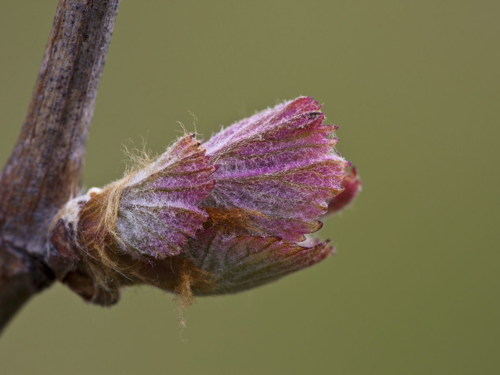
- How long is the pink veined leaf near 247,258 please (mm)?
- 12 mm
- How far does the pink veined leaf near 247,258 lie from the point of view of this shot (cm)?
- 6.5 cm
